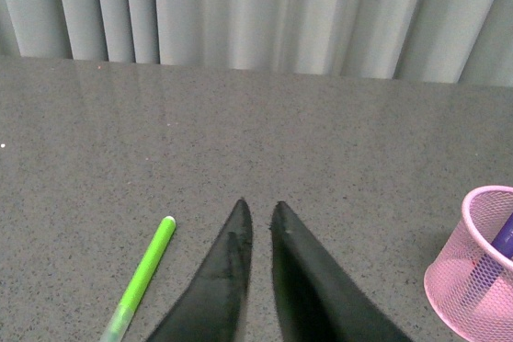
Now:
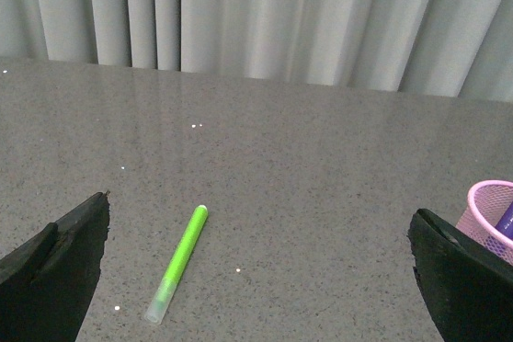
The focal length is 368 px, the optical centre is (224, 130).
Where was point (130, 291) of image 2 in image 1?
[82, 320]
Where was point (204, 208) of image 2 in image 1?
[171, 219]
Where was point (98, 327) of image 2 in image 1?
out of view
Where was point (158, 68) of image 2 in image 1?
[136, 61]
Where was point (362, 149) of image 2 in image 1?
[351, 145]
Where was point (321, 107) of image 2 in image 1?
[308, 99]
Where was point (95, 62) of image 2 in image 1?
[69, 58]
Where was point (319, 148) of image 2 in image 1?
[304, 145]
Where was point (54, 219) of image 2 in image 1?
[7, 236]
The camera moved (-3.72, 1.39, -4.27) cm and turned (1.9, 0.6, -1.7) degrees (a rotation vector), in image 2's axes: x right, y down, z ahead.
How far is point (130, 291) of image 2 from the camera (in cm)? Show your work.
Match in image 1: (82, 320)
Lens distortion: small
Without the rotation = (82, 320) rotated by (-1.9, -0.6, 1.7) degrees = (69, 332)
Disparity in x = 69 − 130 = -61 px
Pixels from centre = 69 − 224 = -155 px
Depth = (focal length × move right − pixels from centre × move ahead) / disparity = (368 × (-3.72) − (-155) × (-4.27)) / (-61) = (-1368.96 − 661.85) / (-61) = -2030.81 / (-61) = 33.3 cm
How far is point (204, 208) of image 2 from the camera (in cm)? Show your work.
Match in image 1: (171, 219)
Lens distortion: small
Without the rotation = (171, 219) rotated by (-1.9, -0.6, 1.7) degrees = (164, 230)
Disparity in x = 164 − 204 = -40 px
Pixels from centre = 164 − 224 = -60 px
Depth = (focal length × move right − pixels from centre × move ahead) / disparity = (368 × (-3.72) − (-60) × (-4.27)) / (-40) = (-1368.96 − 256.2) / (-40) = -1625.16 / (-40) = 40.6 cm
